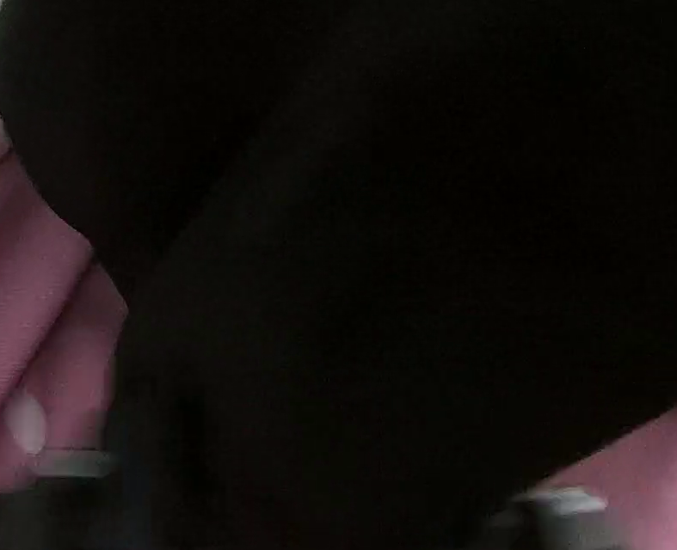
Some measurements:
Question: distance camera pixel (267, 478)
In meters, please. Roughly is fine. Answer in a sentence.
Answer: From the lens, pixel (267, 478) is about 0.08 meters away.

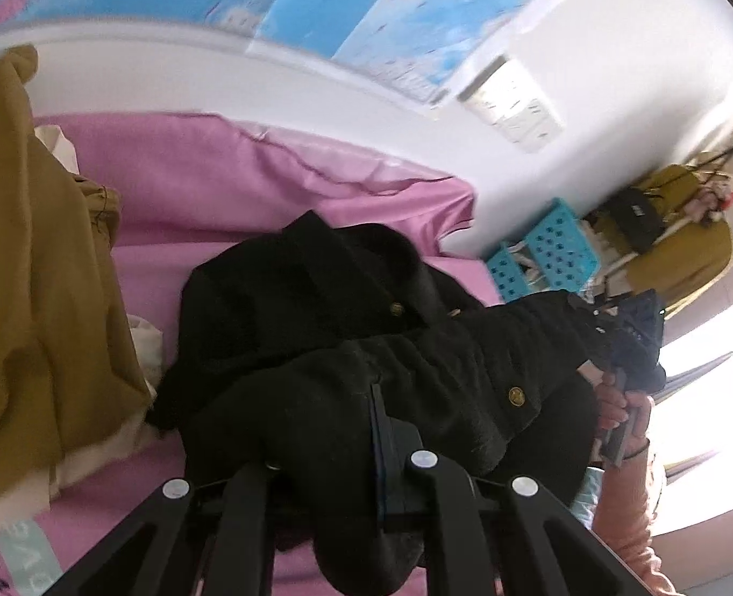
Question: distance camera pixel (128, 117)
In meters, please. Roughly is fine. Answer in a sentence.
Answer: From the lens, pixel (128, 117) is about 0.20 meters away.

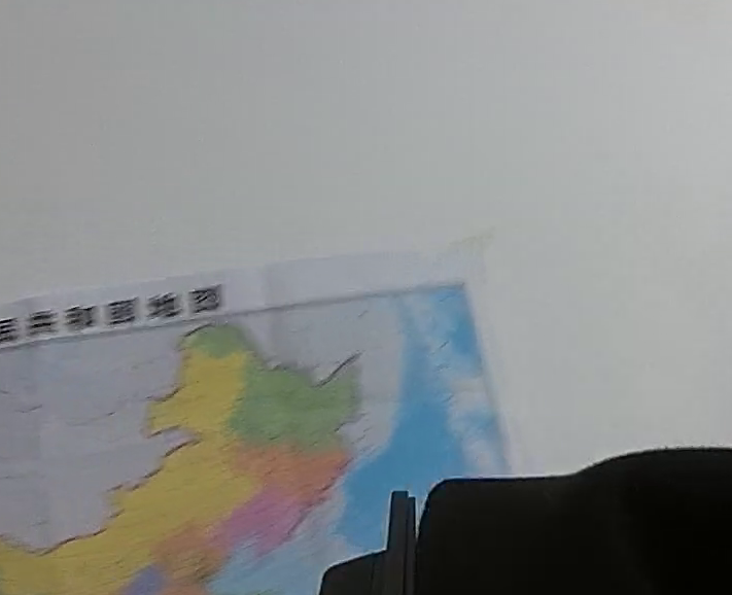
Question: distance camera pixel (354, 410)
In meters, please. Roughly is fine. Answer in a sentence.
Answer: From the lens, pixel (354, 410) is about 0.49 meters away.

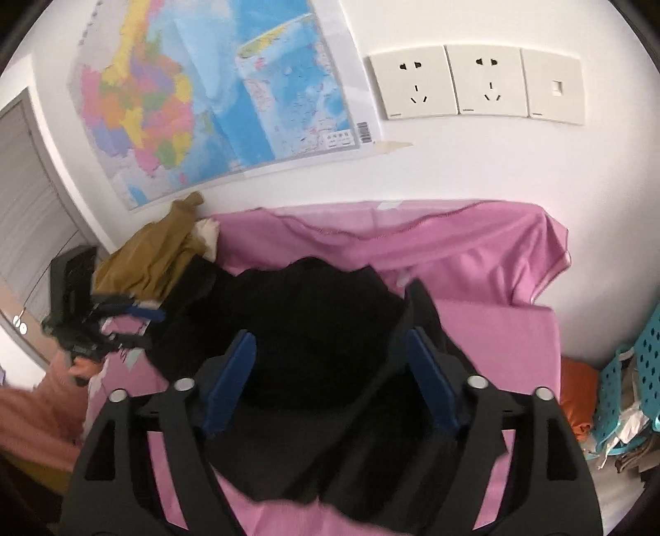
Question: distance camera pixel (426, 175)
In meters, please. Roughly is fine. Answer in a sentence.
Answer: From the lens, pixel (426, 175) is about 0.29 meters away.

